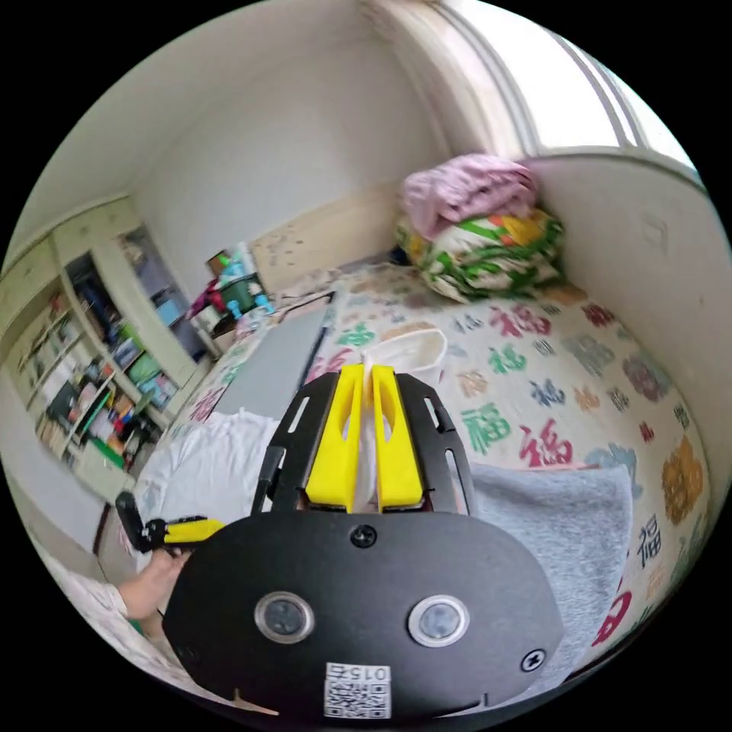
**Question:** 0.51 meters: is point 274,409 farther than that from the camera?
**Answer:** Yes.

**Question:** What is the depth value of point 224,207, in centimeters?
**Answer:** 156.0 centimeters.

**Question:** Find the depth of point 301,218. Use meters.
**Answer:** 1.661 meters.

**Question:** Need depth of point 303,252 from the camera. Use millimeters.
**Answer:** 1832 millimeters.

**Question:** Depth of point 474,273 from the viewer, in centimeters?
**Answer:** 70.3 centimeters.

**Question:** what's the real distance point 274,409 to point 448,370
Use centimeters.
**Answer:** 55.0 centimeters.

